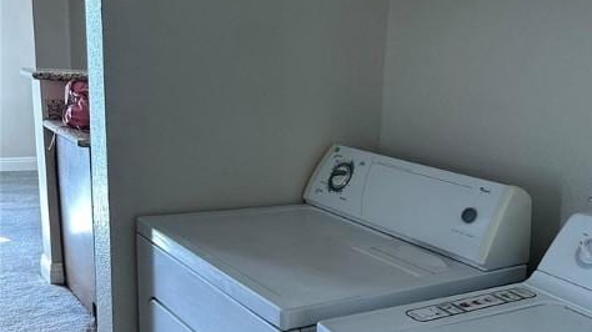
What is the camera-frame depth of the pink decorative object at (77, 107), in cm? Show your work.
Edges: (76, 77), (76, 130)
Real size across the view ≈ 24.4 cm
Size in the image = 130 - 77 = 53 px
Focal length ≈ 680 px
Distance = focal length · real size / size in the image = 680 · 24.4 / 53 = 313.1 cm
